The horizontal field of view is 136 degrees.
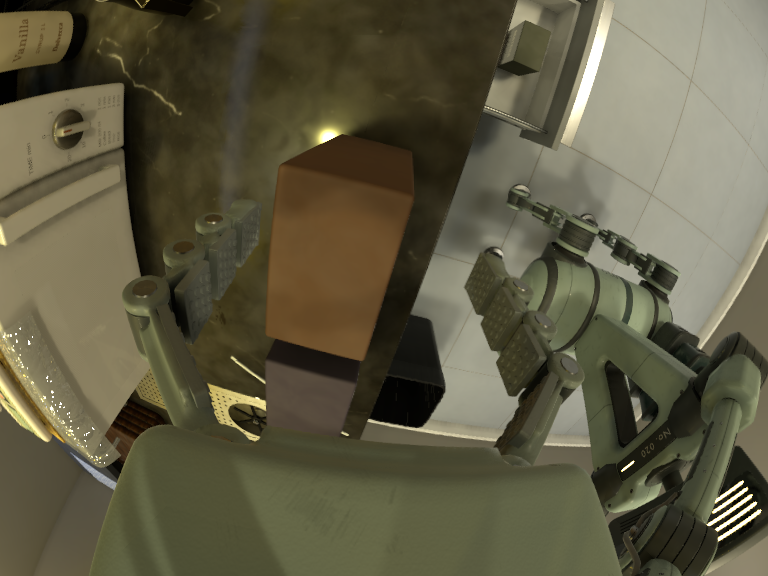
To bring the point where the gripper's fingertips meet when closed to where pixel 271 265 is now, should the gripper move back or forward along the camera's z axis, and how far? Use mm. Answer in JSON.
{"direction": "forward", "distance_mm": 40}

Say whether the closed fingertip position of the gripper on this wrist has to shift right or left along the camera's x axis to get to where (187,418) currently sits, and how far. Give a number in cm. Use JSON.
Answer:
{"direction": "left", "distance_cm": 3.5}

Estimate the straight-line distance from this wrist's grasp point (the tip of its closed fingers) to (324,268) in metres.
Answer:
0.048

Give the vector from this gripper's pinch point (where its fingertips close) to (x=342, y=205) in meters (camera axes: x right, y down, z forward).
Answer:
(-0.015, -0.026, 0.017)

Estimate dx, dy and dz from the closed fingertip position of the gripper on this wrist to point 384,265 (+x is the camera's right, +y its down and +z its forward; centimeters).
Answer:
(0.7, 0.5, 3.5)

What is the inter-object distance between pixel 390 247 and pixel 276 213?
6.7cm

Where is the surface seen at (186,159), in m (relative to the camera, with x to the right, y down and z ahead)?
(-0.237, -0.154, 0.316)

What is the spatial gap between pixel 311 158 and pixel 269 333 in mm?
123

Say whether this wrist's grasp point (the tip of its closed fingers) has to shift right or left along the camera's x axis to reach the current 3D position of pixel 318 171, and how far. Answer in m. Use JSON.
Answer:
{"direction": "left", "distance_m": 0.027}

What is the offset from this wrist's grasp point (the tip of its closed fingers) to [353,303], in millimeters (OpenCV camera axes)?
(-12, 27, 50)

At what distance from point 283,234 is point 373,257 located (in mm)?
53

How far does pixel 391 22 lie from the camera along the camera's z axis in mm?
234

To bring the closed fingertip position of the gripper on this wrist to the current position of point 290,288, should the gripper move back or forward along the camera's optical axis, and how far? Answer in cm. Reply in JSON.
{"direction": "forward", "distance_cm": 4.8}

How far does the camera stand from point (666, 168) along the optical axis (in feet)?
3.183

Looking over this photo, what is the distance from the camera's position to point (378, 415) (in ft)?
4.195

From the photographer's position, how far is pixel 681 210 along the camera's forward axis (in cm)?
105.2

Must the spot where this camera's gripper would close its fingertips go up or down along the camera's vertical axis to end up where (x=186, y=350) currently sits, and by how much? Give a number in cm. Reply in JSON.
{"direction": "down", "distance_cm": 3.2}

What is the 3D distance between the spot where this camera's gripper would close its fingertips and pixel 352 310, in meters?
0.063

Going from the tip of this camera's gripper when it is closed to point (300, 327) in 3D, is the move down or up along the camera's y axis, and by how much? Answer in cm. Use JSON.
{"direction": "down", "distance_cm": 4.4}

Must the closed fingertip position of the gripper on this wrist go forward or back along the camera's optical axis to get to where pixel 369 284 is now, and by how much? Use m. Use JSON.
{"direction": "forward", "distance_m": 0.042}
